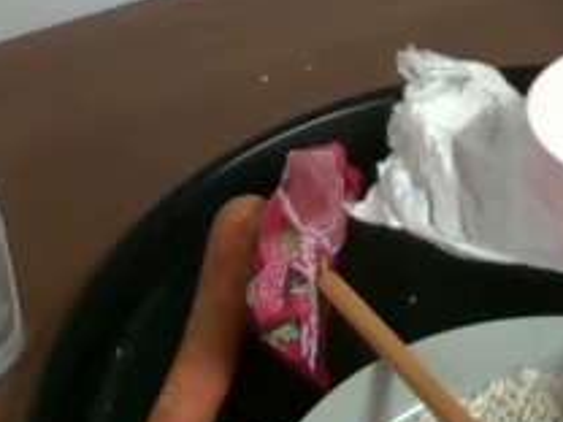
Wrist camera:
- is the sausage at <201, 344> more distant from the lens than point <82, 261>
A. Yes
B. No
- B. No
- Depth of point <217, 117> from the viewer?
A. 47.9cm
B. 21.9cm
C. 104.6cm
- A. 47.9cm
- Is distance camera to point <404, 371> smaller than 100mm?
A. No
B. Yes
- A. No
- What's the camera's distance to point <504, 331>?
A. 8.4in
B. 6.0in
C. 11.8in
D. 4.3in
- C. 11.8in
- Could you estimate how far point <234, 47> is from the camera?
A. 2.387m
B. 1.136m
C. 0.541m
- C. 0.541m
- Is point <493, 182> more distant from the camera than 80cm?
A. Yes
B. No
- B. No
